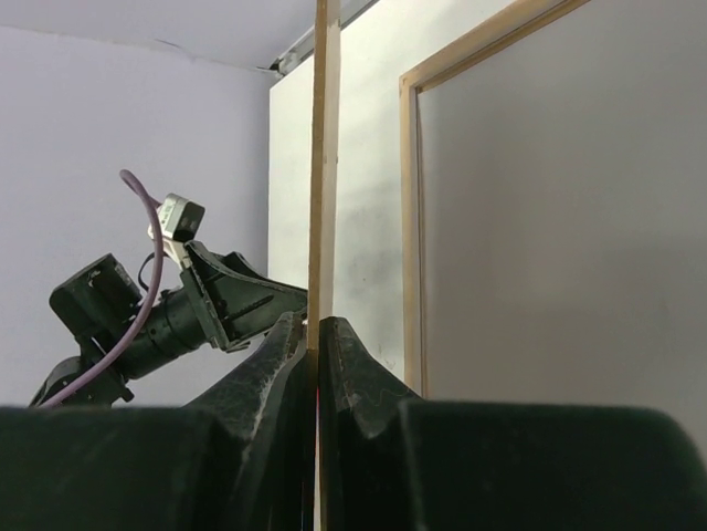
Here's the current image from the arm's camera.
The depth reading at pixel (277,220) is 76.2 centimetres.
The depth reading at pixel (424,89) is 44.9 centimetres.
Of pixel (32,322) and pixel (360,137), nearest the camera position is pixel (360,137).
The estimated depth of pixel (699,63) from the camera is 25.4 centimetres.
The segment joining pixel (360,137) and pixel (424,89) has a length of 11.5 centimetres.
